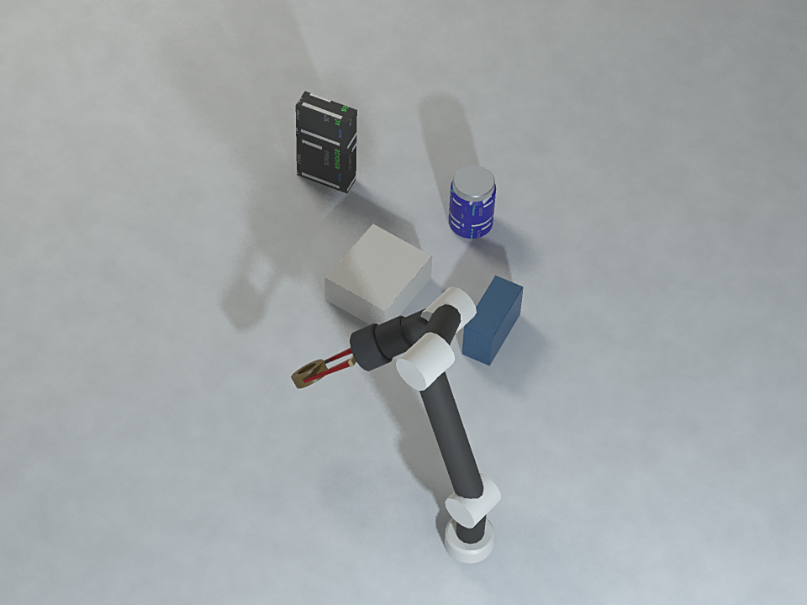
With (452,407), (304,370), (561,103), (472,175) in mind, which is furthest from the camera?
(561,103)

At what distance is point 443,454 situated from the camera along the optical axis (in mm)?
3325

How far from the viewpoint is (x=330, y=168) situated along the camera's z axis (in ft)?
12.69

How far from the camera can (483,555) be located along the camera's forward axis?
347.0cm

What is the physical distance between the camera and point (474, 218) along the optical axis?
12.470ft

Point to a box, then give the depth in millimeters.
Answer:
(378, 276), 3724 millimeters

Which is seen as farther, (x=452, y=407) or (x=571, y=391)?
(x=571, y=391)

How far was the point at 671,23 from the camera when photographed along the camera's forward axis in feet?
13.65

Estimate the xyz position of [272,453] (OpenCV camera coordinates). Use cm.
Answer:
(-20.4, 23.5, 358.8)

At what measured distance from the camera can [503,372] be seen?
12.110ft

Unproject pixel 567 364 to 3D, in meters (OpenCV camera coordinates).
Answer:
(0.263, 0.099, 3.704)

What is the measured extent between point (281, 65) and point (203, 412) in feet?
2.46

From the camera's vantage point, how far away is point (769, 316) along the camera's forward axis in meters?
3.77

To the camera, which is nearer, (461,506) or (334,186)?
(461,506)

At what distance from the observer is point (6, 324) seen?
12.211ft

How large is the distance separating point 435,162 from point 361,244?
26.8cm

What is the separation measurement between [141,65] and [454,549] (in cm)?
113.1

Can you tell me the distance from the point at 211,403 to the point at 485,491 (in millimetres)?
511

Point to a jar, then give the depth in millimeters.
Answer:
(472,202), 3774 millimeters
